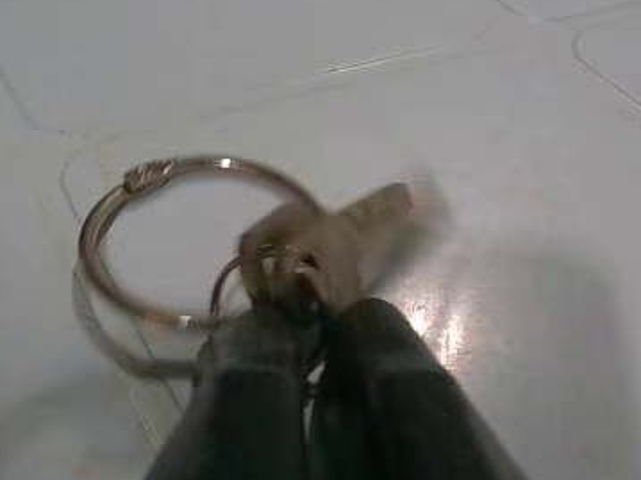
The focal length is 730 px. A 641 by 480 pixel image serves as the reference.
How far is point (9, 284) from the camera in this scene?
0.115m

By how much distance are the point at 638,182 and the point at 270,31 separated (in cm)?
8.3

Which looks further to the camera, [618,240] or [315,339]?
[618,240]

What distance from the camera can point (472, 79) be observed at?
0.158m

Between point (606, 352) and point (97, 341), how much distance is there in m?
0.078

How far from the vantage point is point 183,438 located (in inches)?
2.99

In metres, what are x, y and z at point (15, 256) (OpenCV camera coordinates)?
(-0.052, 0.003, 0.119)

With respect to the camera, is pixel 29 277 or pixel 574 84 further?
pixel 574 84

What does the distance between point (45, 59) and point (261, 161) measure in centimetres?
6.0

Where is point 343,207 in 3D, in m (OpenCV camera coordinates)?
(0.004, -0.005, 0.128)

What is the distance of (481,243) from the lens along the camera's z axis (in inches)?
4.96

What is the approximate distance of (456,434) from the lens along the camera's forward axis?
0.237 ft

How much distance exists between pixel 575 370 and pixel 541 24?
3.65 inches

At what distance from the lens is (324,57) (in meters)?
0.160

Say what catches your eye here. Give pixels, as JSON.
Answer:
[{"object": "silver ring", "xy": [150, 232]}]

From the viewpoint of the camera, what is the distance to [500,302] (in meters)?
0.119

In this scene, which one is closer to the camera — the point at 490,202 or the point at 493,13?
the point at 490,202

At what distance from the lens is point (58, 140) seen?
139 mm
